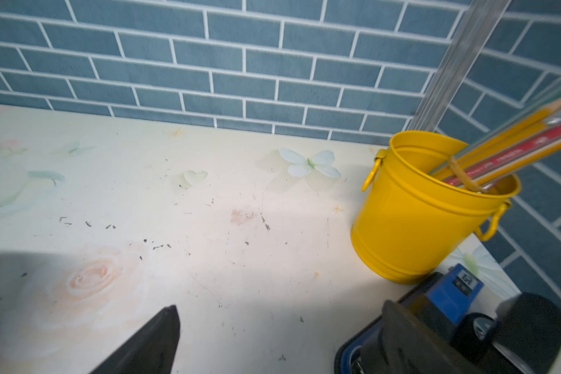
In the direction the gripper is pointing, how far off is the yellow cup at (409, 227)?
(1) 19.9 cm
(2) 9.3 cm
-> 2
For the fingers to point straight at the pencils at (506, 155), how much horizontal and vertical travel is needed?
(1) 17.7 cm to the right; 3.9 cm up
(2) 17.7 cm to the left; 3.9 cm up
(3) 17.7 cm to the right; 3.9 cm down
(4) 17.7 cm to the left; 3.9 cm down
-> 1
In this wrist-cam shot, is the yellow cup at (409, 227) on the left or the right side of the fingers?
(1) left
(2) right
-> 2
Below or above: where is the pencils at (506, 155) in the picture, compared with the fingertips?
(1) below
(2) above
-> 2
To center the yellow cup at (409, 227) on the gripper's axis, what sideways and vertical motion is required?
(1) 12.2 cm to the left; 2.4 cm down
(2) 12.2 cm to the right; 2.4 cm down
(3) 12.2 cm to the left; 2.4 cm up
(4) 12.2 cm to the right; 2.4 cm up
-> 2
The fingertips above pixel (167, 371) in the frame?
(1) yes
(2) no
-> 1
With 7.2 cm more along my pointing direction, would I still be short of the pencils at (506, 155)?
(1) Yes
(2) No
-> 1
